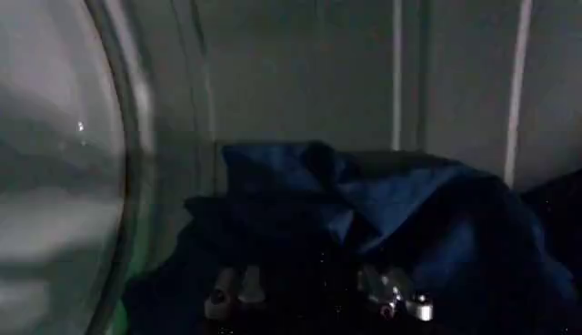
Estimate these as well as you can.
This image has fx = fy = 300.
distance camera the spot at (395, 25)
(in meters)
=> approximately 0.199 m
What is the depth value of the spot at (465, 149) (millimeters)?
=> approximately 225 mm
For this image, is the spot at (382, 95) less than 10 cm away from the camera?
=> nope
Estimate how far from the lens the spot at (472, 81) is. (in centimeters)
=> approximately 21.3 cm
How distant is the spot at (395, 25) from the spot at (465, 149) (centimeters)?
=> approximately 10.5 cm
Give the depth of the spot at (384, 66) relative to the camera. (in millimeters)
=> approximately 208 mm
